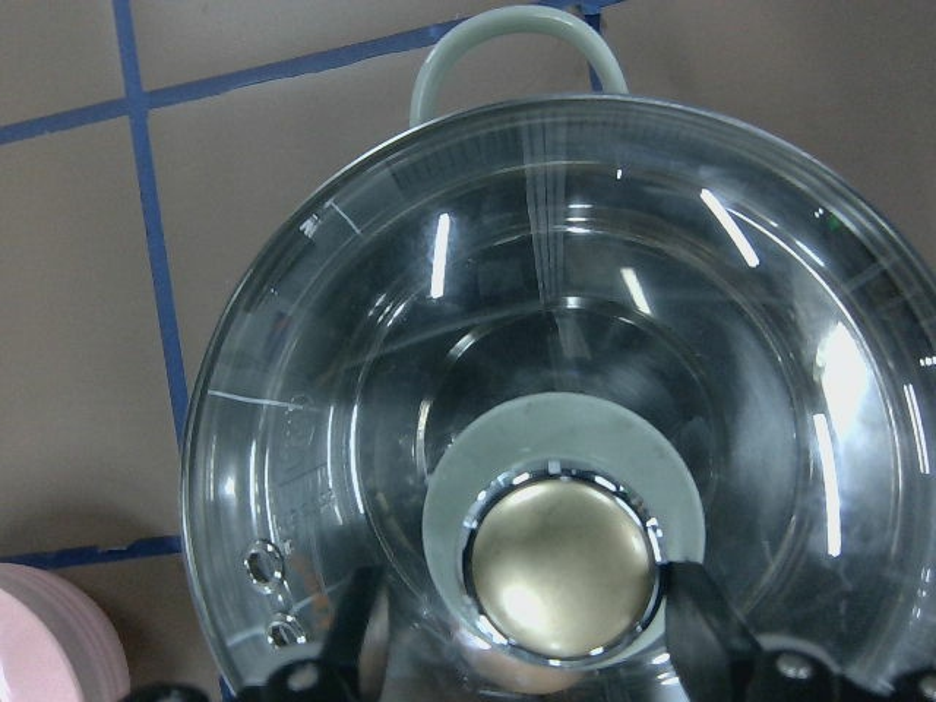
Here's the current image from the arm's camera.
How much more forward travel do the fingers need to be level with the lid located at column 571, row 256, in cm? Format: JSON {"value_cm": 7.1}
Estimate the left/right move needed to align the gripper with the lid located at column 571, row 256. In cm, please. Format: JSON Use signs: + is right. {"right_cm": 2.1}
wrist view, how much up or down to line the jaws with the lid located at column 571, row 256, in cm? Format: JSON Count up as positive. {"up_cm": 8.4}
